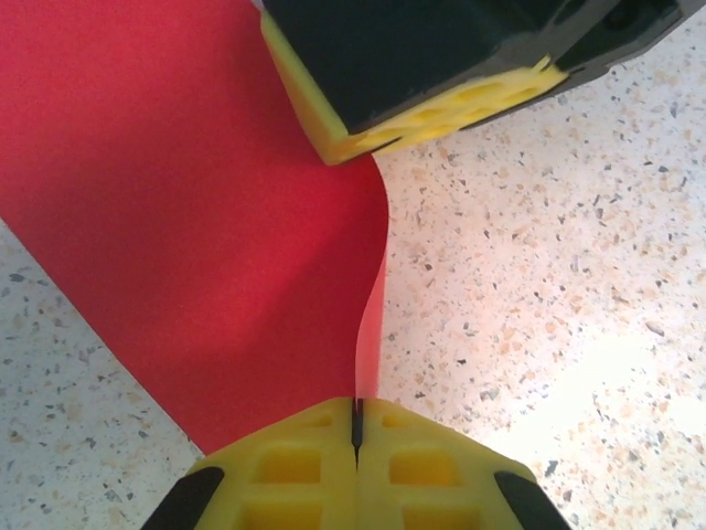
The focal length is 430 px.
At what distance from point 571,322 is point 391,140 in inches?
3.28

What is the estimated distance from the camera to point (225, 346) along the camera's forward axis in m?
0.133

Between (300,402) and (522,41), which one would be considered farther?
(300,402)

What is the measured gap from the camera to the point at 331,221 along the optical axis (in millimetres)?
135

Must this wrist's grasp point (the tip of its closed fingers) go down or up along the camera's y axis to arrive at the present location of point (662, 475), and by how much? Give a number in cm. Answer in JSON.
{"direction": "down", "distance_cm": 3.0}

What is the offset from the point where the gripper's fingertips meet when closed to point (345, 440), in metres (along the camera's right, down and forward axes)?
(-0.002, -0.005, -0.022)

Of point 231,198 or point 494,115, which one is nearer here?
point 494,115

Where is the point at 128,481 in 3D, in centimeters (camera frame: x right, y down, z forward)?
(-7.2, 6.9, 13.6)

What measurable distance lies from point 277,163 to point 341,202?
0.024 metres

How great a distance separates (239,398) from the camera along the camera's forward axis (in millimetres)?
130

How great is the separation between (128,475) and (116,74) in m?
0.132

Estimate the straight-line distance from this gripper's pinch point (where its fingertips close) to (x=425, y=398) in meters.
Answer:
0.048

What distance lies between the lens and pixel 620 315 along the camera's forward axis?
0.446ft

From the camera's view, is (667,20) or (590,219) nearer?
(667,20)

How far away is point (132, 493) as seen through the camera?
0.135 meters

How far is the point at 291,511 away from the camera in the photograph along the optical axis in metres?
0.056

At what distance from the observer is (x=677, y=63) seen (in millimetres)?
145

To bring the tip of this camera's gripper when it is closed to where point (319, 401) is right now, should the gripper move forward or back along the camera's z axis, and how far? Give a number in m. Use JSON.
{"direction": "forward", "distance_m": 0.036}

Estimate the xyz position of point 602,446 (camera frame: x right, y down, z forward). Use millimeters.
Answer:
(77, 56, 131)

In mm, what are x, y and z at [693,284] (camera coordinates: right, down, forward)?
(109, 6, 136)

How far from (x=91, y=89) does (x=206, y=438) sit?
0.395 feet

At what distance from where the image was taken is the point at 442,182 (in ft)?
0.470

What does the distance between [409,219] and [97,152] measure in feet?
0.347

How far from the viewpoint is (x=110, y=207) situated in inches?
5.49

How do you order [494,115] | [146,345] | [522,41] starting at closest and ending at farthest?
[522,41] → [494,115] → [146,345]

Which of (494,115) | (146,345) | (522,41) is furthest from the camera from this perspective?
(146,345)

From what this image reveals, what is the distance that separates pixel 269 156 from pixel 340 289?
4.9 centimetres
